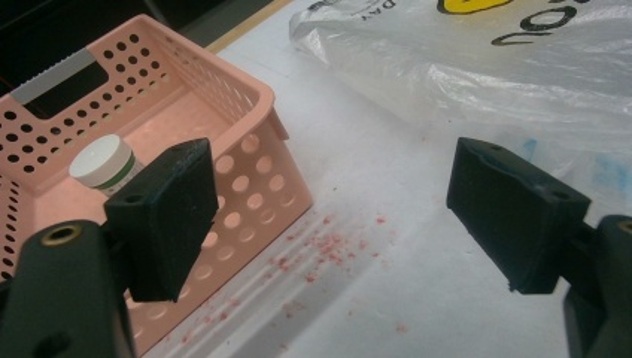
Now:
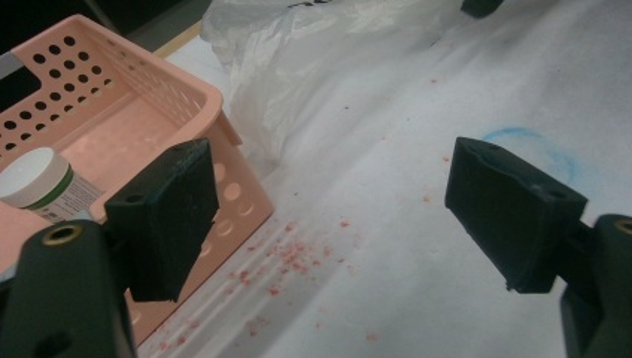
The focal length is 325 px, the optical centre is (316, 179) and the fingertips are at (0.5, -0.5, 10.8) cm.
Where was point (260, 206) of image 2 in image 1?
[300, 198]
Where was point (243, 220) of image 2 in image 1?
[284, 210]
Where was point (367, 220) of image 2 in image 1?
[403, 217]
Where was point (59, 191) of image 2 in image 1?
[123, 174]
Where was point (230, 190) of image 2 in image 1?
[274, 181]
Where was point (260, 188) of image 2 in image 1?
[301, 181]
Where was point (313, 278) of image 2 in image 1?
[348, 269]
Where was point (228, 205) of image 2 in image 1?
[272, 195]
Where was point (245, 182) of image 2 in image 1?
[288, 175]
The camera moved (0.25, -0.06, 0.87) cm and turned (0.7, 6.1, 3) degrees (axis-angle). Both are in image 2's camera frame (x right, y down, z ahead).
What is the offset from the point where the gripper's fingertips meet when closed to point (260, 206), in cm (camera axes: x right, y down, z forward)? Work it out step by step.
Same point in image 1: (300, 198)
Lens distortion: small
With the camera's turn undone = (300, 198) rotated by (-0.7, -6.1, -3) degrees = (266, 204)
Parallax in x = 266 - 260 = 6 px, too small to triangulate
Depth by eye ≈ 18.1 cm
Right of the camera = (x - centre x) * depth / focal length = (260 - 316) * 18.1 / 325 = -3.1 cm
Down from the camera = (y - centre y) * depth / focal length = (206 - 179) * 18.1 / 325 = 1.5 cm
Offset = (right, down, depth) - fingertips = (-3.1, 1.5, 18.1) - (0.5, -0.5, 10.8) = (-3.6, 2.0, 7.3) cm
Is that point where the fingertips would close? no
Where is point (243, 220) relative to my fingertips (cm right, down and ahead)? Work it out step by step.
Same point in image 1: (284, 210)
Lens distortion: small
With the camera's turn undone = (284, 210) rotated by (-0.7, -6.1, -3) degrees = (250, 217)
Parallax in x = 250 - 243 = 7 px, too small to triangulate
Depth by eye ≈ 17.5 cm
Right of the camera = (x - centre x) * depth / focal length = (243 - 316) * 17.5 / 325 = -3.9 cm
Down from the camera = (y - centre y) * depth / focal length = (220 - 179) * 17.5 / 325 = 2.2 cm
Offset = (right, down, depth) - fingertips = (-3.9, 2.2, 17.5) - (0.5, -0.5, 10.8) = (-4.4, 2.7, 6.7) cm
Is that point where the fingertips would close? no
